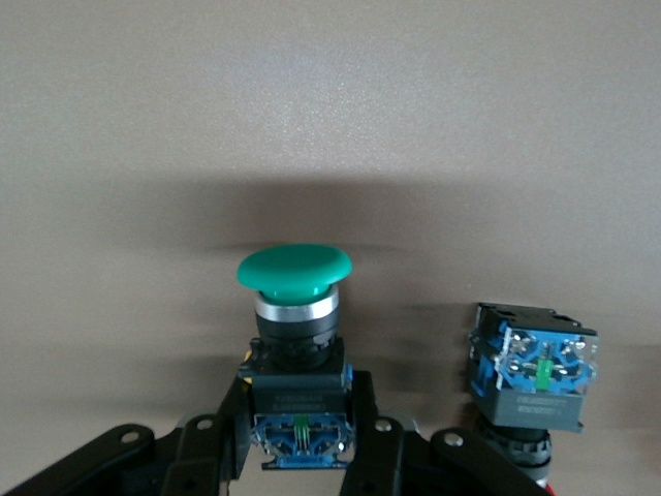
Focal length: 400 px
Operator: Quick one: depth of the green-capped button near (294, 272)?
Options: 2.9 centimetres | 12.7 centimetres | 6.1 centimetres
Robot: 12.7 centimetres
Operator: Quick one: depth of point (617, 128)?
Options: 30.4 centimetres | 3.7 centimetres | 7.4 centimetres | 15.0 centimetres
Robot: 15.0 centimetres
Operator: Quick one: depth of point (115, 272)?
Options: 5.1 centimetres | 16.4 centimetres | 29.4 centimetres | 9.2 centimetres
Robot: 16.4 centimetres
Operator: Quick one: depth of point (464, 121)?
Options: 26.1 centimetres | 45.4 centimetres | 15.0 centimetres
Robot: 15.0 centimetres
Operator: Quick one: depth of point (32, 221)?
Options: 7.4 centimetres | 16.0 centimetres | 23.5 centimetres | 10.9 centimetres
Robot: 16.0 centimetres
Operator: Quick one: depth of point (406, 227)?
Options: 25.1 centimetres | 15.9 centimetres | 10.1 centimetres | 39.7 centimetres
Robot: 15.9 centimetres
